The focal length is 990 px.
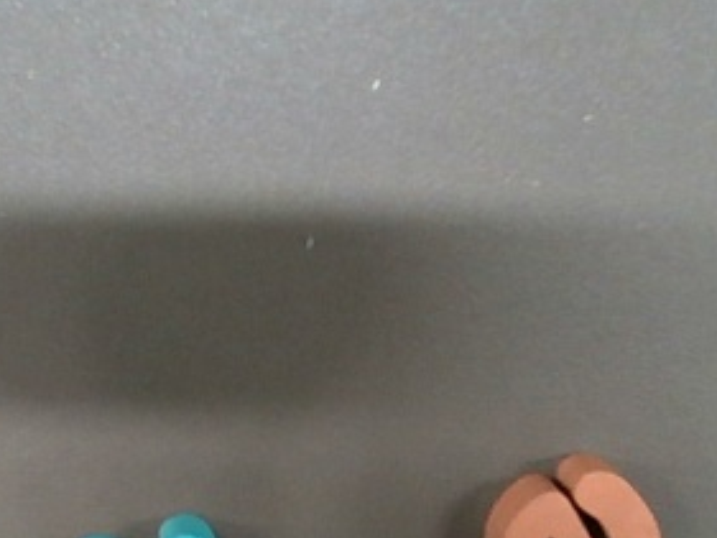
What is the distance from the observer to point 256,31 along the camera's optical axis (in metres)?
0.144

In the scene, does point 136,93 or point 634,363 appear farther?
point 634,363

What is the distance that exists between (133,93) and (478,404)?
0.071m

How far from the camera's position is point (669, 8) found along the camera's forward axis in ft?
0.505

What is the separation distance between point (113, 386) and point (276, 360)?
0.083 feet

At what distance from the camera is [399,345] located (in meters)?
0.155

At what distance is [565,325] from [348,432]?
0.122 ft

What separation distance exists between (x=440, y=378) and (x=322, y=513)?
1.11 inches

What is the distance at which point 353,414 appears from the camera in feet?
0.510

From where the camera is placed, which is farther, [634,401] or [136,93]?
[634,401]

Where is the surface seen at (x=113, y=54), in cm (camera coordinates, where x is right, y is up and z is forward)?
(-3.6, 3.1, 14.0)

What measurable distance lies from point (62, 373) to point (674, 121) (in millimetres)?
100

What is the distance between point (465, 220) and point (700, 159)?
0.036m

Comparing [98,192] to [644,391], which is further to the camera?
[644,391]

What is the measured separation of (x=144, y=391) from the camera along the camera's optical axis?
149 millimetres

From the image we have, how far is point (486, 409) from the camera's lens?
0.159 metres

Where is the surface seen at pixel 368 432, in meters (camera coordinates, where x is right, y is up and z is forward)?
(0.001, -0.026, 0.156)

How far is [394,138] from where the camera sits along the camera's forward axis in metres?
0.150

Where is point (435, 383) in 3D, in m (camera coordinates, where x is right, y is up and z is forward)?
(0.011, -0.018, 0.157)

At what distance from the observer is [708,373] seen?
6.48 inches

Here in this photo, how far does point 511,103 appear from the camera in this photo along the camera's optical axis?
0.152 metres
